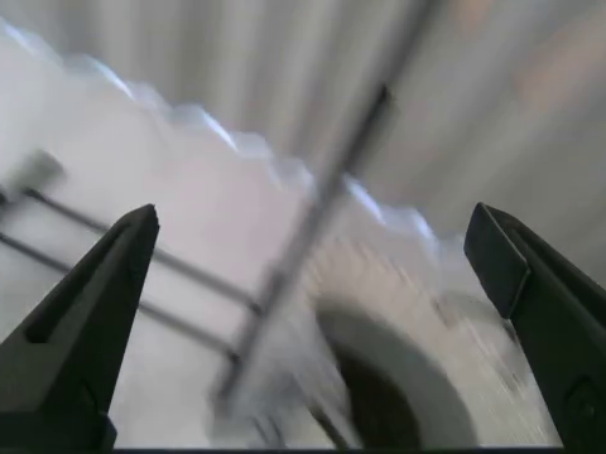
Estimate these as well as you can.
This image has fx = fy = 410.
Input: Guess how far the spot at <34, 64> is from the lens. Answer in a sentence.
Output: Measured from the camera, the spot at <34, 64> is 136 centimetres away.
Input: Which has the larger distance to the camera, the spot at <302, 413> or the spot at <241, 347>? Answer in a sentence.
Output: Of the spot at <302, 413> and the spot at <241, 347>, the more remote from the camera is the spot at <241, 347>.
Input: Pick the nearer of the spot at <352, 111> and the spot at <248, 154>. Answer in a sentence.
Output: Between the spot at <352, 111> and the spot at <248, 154>, the one that comes first in depth is the spot at <352, 111>.
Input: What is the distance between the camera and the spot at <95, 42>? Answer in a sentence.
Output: The depth of the spot at <95, 42> is 132 centimetres.
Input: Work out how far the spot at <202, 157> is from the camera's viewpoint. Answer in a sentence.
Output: The z-distance from the camera to the spot at <202, 157> is 135 centimetres.
